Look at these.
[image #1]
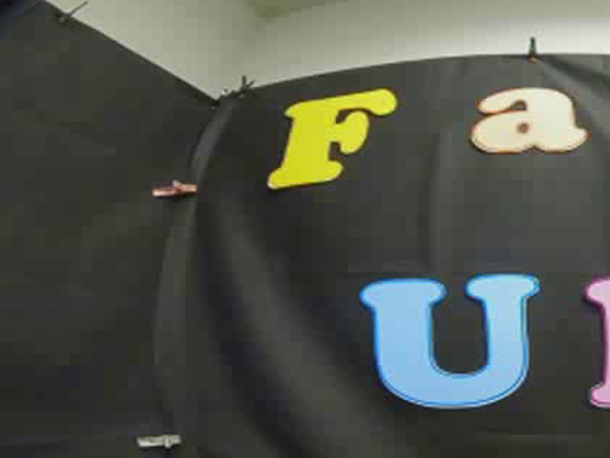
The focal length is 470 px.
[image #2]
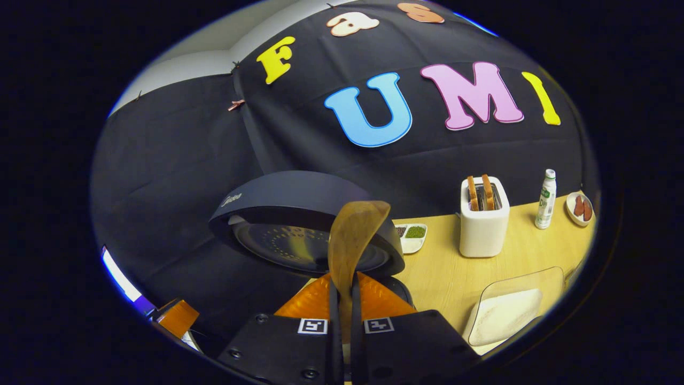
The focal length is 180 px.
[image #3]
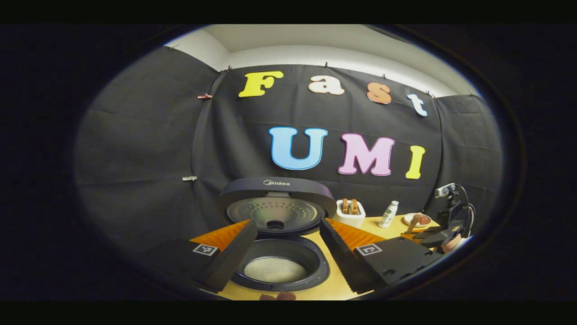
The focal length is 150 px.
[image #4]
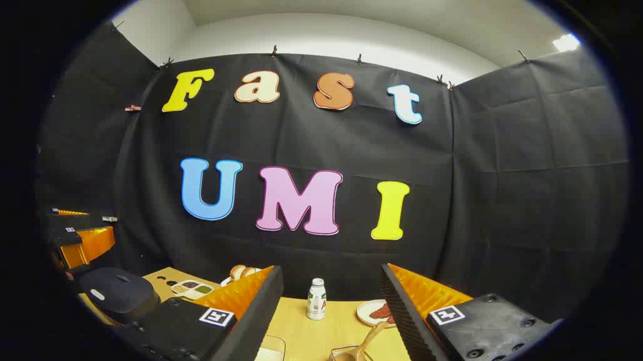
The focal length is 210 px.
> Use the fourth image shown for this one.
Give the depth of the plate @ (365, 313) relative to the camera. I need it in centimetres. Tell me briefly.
The depth of the plate @ (365, 313) is 58.3 cm.
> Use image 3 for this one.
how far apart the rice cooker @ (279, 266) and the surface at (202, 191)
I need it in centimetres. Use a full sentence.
The estimated distance from the surface at (202, 191) to the rice cooker @ (279, 266) is 85.5 cm.
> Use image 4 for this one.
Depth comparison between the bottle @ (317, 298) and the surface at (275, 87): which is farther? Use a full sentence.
Comparing how far the bottle @ (317, 298) and the surface at (275, 87) are from the camera, the farther is the surface at (275, 87).
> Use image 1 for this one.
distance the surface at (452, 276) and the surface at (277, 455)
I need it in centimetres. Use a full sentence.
Between the surface at (452, 276) and the surface at (277, 455), the distance is 57.9 cm.
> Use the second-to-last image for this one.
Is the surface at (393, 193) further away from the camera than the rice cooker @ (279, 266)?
yes
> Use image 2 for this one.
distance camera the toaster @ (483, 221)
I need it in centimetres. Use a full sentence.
By my estimate, the toaster @ (483, 221) is 28.7 cm from the camera.
